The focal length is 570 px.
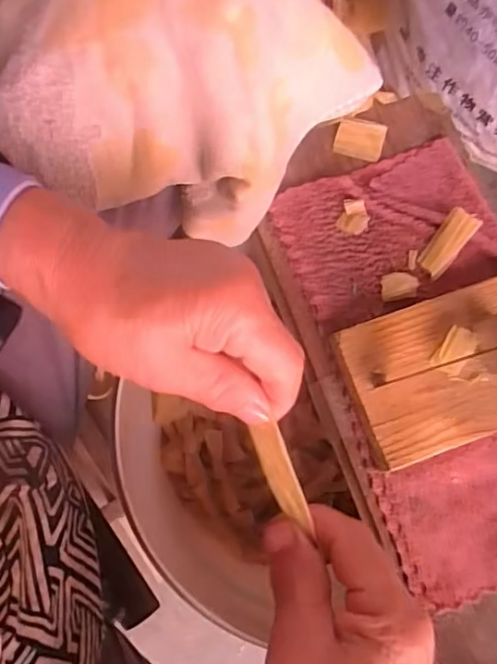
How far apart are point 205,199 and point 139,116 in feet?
0.200

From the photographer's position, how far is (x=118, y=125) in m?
0.298

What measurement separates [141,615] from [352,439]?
23.8cm

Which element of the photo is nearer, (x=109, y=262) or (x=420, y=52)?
(x=109, y=262)

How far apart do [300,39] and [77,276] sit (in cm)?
19.3

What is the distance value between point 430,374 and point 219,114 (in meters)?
0.195

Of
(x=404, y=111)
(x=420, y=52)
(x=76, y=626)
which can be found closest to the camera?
(x=76, y=626)

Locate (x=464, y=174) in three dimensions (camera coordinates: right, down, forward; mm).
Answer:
(147, -107, 394)

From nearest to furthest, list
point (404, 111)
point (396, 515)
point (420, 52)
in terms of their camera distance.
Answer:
point (396, 515) < point (404, 111) < point (420, 52)

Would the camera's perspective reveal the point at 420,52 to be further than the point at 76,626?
Yes

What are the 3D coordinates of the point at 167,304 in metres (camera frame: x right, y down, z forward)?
(-0.032, -0.011, 0.227)

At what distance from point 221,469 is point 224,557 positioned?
0.082 meters

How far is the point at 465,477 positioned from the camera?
35.7cm

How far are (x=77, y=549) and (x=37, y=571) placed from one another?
0.128 ft

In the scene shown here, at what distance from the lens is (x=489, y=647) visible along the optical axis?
344 millimetres

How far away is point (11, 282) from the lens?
23.8cm

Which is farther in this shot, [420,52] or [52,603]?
[420,52]

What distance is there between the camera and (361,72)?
0.361m

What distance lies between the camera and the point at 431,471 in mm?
358

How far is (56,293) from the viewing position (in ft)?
0.763

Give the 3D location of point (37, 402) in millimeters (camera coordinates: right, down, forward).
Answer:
(-142, 48, 385)

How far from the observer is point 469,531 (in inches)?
13.78

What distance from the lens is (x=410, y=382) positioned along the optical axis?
1.152 feet
